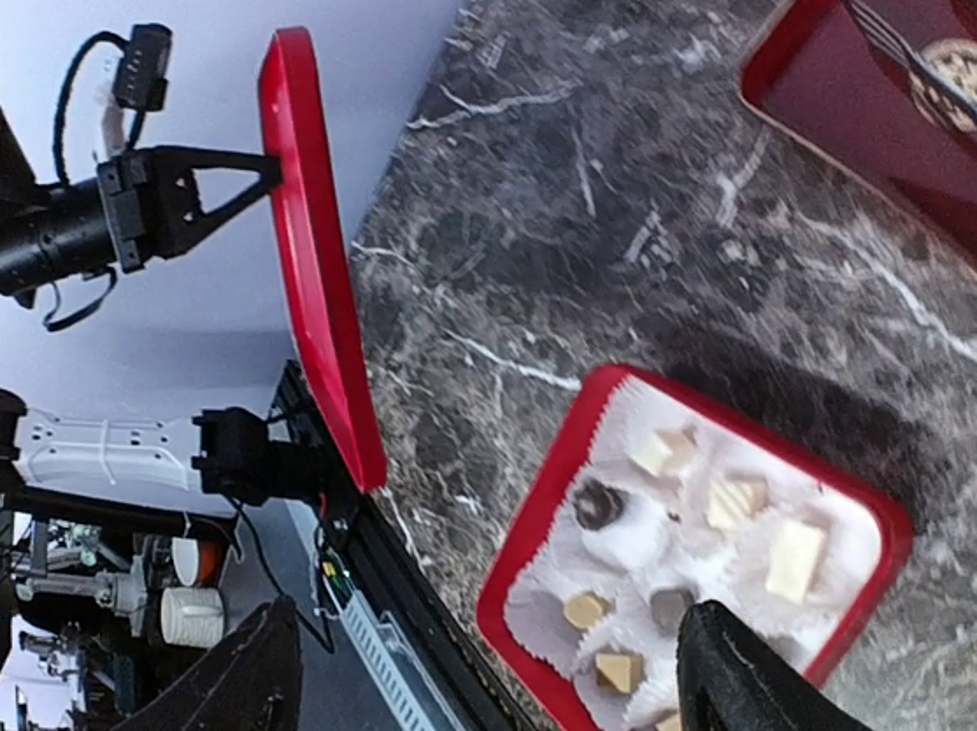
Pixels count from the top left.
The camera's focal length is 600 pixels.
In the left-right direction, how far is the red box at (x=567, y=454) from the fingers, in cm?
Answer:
4.5 cm to the right
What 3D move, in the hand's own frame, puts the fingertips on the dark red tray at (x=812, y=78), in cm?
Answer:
19.6 cm to the right, then 9.5 cm up, then 28.0 cm forward
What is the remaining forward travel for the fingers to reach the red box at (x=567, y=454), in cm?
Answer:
21.4 cm
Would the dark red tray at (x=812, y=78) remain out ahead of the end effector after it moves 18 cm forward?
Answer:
yes
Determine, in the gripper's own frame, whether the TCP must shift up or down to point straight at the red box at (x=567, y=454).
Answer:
down
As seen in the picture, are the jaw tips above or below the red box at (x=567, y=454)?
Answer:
below
